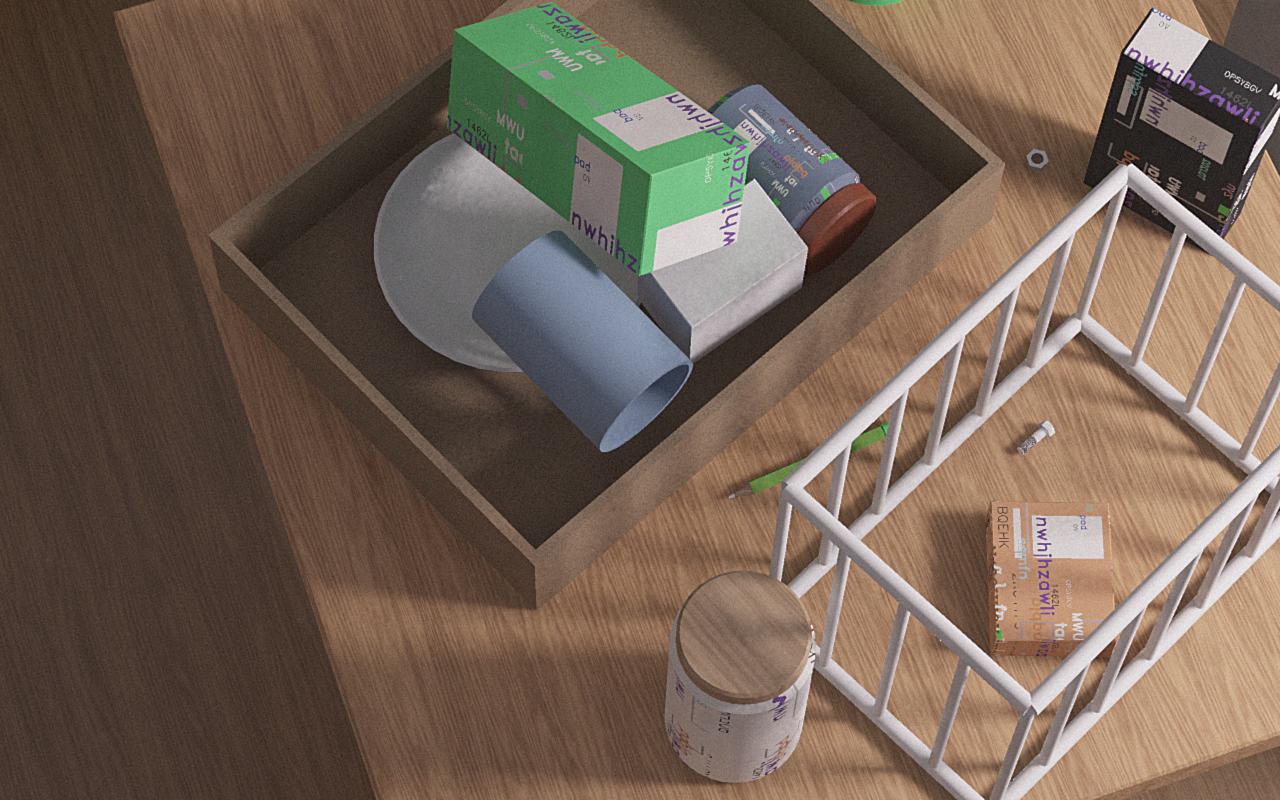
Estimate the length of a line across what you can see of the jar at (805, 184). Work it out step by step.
Actual size ≈ 12.3 cm
Edges: (741, 86), (848, 248)
Size in pixels = √((848 - 741)² + (248 - 86)²) = 194 px
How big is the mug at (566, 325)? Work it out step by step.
Actual size ≈ 13.5 cm
Edges: (506, 264), (655, 416)
Size in pixels = √((655 - 506)² + (416 - 264)²) = 213 px
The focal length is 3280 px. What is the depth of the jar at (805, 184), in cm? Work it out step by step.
Distance from the camera = focal length × actual size / size in pixels = 3280 × 12.3 / 194 = 208.0 cm
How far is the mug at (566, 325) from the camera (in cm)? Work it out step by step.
Distance from the camera = focal length × actual size / size in pixels = 3280 × 13.5 / 213 = 207.9 cm
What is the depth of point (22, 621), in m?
2.661
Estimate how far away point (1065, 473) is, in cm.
205.6
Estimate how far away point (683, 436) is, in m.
1.981
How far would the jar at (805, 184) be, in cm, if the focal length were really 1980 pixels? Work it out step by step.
Distance from the camera = focal length × actual size / size in pixels = 1980 × 12.3 / 194 = 125.5 cm
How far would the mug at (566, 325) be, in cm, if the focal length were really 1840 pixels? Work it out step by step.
Distance from the camera = focal length × actual size / size in pixels = 1840 × 13.5 / 213 = 116.6 cm
